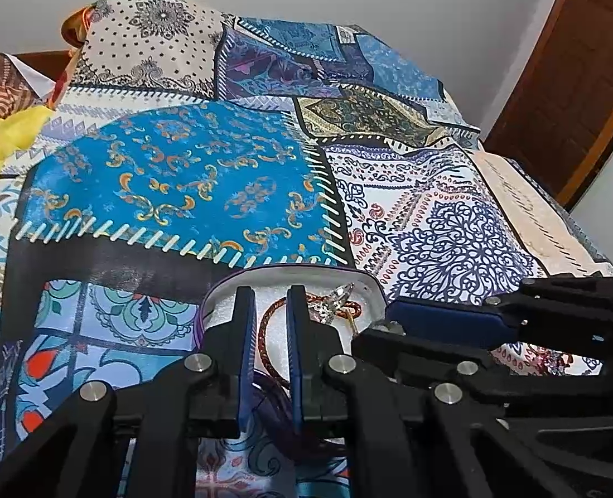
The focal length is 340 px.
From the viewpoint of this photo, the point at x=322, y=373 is 8.3cm away.
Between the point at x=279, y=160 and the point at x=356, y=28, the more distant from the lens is the point at x=356, y=28.
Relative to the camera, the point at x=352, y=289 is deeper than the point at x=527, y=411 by 10.9cm.
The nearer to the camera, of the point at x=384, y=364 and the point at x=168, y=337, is the point at x=384, y=364.
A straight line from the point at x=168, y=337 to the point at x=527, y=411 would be 15.6cm long.
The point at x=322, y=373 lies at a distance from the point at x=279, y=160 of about 22.3cm.
